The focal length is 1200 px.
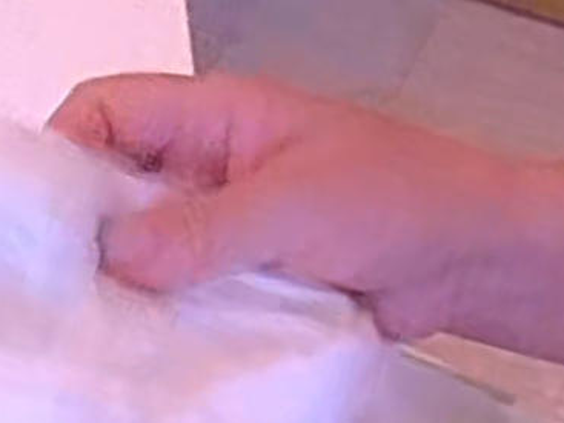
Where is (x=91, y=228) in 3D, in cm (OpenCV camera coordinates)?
(-4.6, 0.4, 28.6)

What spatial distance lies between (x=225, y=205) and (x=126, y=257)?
0.029 meters

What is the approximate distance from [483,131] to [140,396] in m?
1.502

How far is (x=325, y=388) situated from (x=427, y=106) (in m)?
1.481

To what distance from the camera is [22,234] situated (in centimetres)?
27.5

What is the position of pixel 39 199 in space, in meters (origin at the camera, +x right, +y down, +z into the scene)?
(-0.057, -0.003, 0.281)

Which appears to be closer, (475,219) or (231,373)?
(231,373)

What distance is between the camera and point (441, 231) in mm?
318

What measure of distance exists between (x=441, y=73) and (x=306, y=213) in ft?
4.793

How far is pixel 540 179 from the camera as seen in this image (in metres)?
0.329

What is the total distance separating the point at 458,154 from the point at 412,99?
1451mm

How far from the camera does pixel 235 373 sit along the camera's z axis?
0.934 ft

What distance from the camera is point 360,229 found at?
0.313 meters

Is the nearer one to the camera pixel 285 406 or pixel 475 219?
pixel 285 406

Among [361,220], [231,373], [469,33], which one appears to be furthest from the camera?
[469,33]

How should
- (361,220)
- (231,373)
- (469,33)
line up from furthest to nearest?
1. (469,33)
2. (361,220)
3. (231,373)

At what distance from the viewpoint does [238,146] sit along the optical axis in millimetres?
315

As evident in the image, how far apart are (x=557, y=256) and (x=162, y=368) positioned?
115 millimetres

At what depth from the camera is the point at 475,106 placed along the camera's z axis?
175.1 centimetres

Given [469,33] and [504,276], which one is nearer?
[504,276]

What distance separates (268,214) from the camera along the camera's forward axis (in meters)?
0.308

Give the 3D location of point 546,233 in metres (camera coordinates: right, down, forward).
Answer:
(0.070, 0.006, 0.323)

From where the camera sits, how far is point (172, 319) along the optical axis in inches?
11.34
